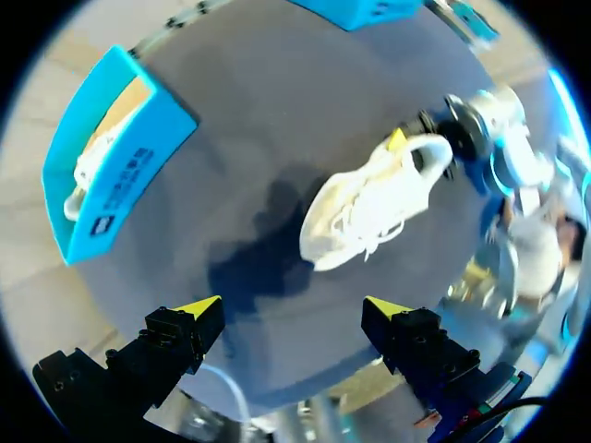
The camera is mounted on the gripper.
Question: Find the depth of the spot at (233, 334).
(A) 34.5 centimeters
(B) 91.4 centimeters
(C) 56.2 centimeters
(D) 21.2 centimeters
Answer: (A) 34.5 centimeters

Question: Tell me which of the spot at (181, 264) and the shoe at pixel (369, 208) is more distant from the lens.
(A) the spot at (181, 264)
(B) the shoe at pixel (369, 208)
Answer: (A) the spot at (181, 264)

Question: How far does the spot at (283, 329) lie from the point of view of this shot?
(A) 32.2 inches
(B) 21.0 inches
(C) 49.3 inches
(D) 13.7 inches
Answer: (D) 13.7 inches

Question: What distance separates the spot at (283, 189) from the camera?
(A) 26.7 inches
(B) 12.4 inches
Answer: (B) 12.4 inches

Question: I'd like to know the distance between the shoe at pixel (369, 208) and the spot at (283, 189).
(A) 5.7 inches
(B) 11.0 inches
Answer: (A) 5.7 inches

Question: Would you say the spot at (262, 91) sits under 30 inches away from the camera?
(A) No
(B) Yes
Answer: (B) Yes

